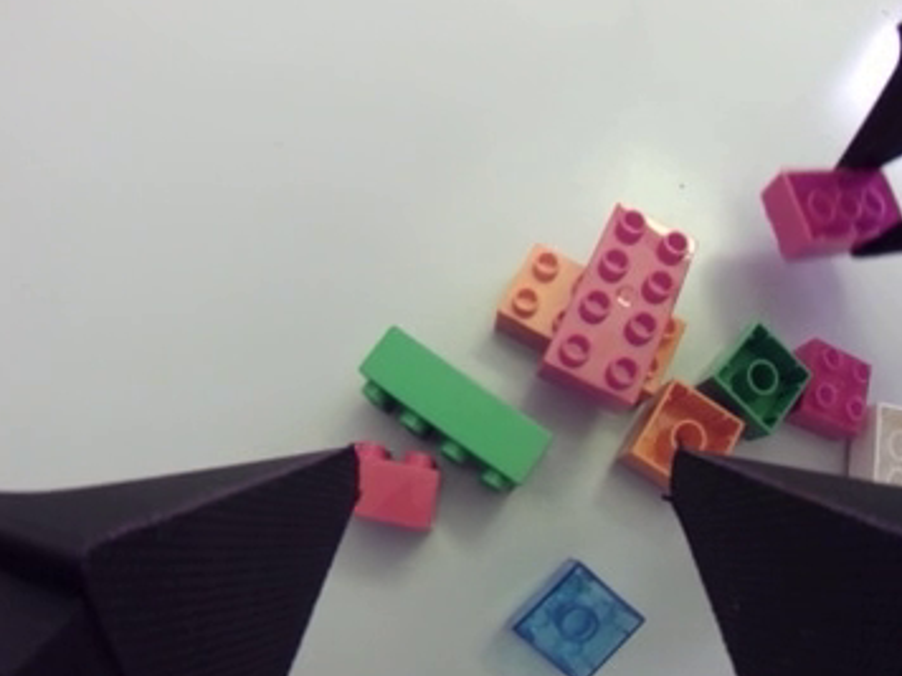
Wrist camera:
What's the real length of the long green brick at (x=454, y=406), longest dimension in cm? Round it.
around 6 cm

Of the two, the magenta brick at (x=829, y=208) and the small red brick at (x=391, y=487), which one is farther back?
The magenta brick is further.

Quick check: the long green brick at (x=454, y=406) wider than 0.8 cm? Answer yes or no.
Yes.

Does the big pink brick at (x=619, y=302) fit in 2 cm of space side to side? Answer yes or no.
No.

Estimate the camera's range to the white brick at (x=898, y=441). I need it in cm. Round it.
Roughly 19 cm.

